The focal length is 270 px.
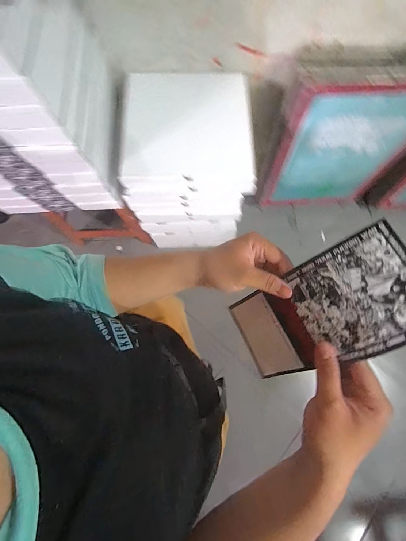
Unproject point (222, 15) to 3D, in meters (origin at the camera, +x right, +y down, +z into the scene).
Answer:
(0.051, -0.636, 0.611)

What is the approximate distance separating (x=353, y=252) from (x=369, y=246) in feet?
0.044

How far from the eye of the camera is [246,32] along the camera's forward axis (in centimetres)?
65.0

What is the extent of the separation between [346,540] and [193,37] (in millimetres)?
1856

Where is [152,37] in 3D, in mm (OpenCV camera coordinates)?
(-133, -622, 671)

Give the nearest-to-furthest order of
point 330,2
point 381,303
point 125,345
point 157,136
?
point 381,303
point 125,345
point 330,2
point 157,136

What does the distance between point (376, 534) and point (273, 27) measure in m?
1.974

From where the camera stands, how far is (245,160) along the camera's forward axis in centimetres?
100.6

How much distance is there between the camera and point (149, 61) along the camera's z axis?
0.721m

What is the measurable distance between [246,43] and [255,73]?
0.283 feet

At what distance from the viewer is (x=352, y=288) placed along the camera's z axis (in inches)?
9.08

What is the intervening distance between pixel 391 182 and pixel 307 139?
1.729 feet

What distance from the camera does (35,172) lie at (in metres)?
0.647

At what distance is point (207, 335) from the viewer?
4.126 feet

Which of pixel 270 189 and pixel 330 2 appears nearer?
pixel 330 2

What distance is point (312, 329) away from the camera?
0.265 meters

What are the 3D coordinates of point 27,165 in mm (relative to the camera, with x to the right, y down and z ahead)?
(-394, -241, 615)

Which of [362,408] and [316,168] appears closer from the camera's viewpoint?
[362,408]

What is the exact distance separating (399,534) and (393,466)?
0.242m

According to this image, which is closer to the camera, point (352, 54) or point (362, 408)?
point (362, 408)

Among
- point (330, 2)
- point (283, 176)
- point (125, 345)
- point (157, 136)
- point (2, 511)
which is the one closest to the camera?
point (2, 511)

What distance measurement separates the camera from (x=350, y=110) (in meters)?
0.732

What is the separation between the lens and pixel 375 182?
109.3cm
